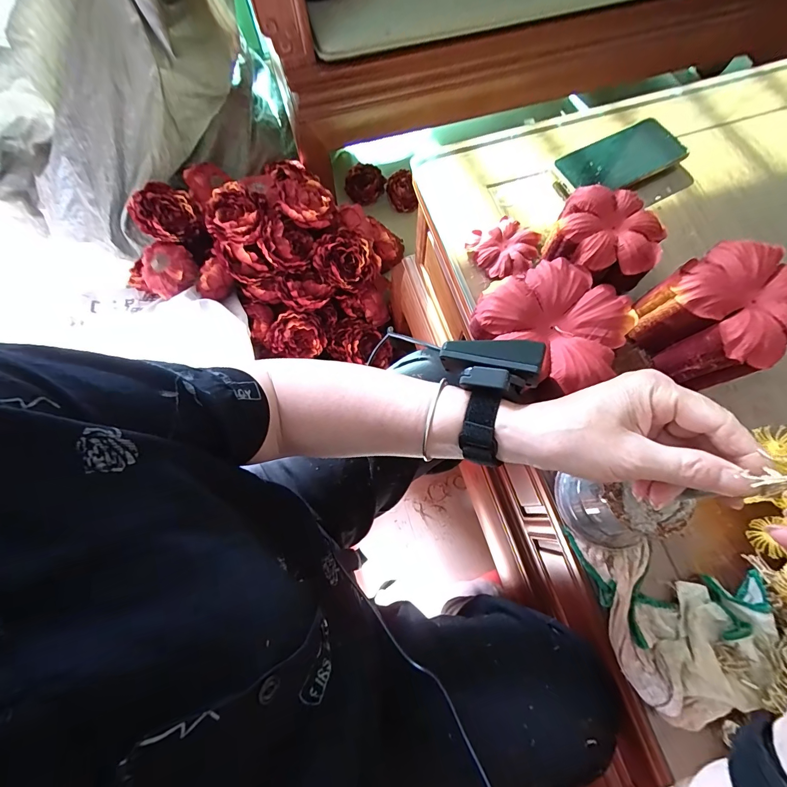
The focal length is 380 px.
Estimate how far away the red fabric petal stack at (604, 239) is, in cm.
39.6
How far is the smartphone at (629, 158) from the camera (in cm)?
45.6
